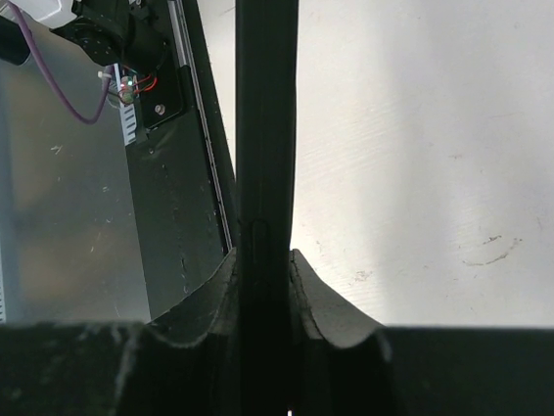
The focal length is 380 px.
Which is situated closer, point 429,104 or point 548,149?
point 548,149

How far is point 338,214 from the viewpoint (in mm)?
383

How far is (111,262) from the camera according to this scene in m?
0.524

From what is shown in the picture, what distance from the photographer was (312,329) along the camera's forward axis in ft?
0.239

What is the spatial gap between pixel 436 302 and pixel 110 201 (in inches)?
17.18

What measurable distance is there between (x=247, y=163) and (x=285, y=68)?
22 millimetres

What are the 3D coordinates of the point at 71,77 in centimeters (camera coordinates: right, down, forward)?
(-32.7, -20.7, 59.8)

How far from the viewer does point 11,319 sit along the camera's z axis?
620mm

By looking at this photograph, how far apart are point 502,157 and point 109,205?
0.480 metres

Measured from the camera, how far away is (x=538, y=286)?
0.998ft

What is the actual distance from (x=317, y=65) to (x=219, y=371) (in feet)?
1.310

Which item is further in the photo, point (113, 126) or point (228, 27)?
point (113, 126)

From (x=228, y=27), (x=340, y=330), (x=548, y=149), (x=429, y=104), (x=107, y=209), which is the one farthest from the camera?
(x=107, y=209)

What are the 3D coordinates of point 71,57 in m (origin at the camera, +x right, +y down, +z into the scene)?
(-0.330, -0.242, 0.603)

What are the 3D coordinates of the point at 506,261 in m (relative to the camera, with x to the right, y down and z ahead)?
(0.190, 0.045, 0.315)

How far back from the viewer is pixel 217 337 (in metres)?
0.066

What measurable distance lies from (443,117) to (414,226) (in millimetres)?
102

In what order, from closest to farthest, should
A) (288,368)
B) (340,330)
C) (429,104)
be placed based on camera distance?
(340,330), (288,368), (429,104)

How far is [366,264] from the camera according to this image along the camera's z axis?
36.6cm

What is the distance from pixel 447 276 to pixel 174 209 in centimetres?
32.0

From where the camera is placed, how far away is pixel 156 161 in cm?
50.1

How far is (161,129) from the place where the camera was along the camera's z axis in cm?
50.0

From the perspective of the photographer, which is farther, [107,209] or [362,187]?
[107,209]
